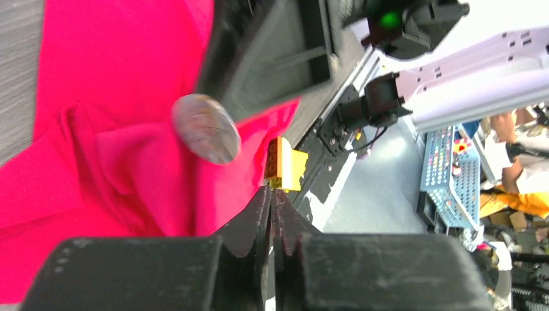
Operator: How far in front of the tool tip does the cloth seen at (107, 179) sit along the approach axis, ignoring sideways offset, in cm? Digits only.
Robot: 8.8
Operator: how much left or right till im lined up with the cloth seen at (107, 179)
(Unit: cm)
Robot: left by 17.2
